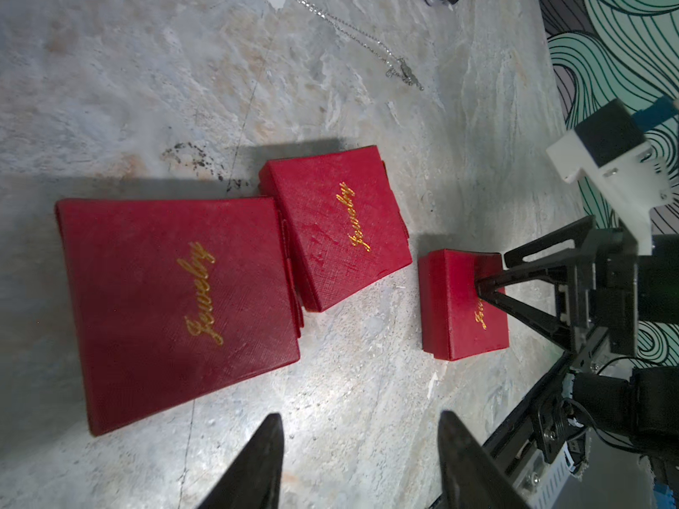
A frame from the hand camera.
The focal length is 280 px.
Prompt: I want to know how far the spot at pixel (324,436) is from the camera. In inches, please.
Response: 7.6 inches.

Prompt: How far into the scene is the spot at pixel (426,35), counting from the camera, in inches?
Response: 12.3 inches.

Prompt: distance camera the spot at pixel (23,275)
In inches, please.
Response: 5.3 inches.

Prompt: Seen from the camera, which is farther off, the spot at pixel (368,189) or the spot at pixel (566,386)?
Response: The spot at pixel (566,386).

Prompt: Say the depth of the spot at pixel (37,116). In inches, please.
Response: 5.7 inches.

